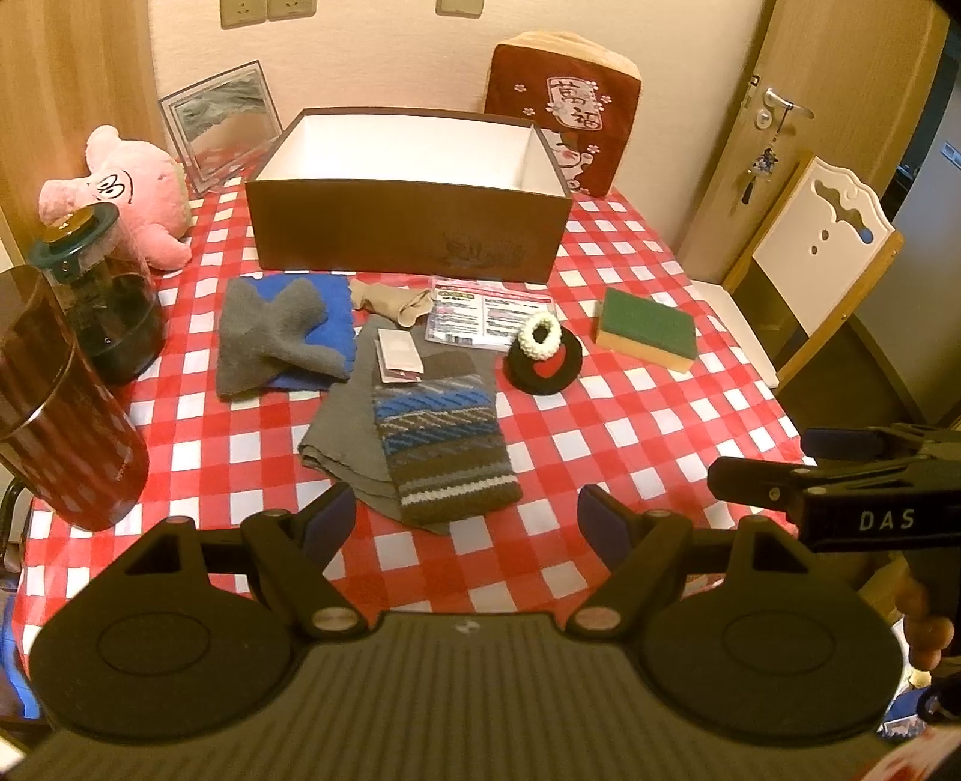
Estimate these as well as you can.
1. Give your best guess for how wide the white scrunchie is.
4.1cm
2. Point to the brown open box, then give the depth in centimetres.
(409, 229), 44.9cm
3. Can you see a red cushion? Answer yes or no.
yes
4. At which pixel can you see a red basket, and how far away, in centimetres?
no red basket in view
